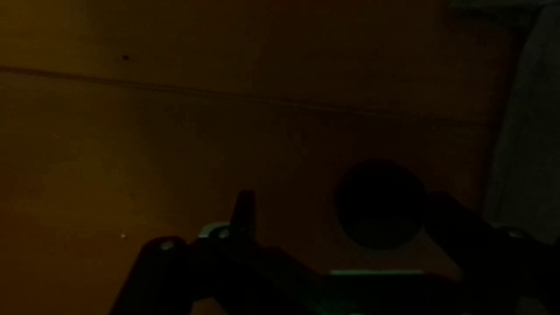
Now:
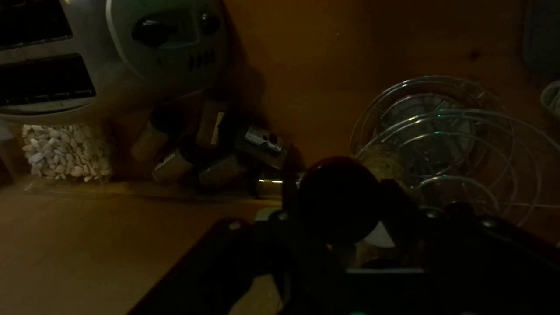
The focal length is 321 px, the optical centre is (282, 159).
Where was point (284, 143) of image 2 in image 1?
out of view
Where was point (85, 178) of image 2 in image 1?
out of view
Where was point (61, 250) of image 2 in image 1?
out of view
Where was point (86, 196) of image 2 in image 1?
out of view
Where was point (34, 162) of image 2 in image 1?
out of view
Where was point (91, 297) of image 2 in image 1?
out of view
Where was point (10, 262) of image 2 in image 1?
out of view
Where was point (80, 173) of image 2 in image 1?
out of view
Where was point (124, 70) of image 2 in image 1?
out of view
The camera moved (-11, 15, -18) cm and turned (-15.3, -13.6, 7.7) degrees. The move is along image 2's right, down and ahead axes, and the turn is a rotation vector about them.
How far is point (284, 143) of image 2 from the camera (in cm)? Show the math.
Match in image 1: out of view, so can't triangulate
Depth by eye ≈ 44.3 cm
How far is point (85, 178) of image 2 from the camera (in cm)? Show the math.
Match in image 1: out of view, so can't triangulate
Depth by eye ≈ 54.4 cm
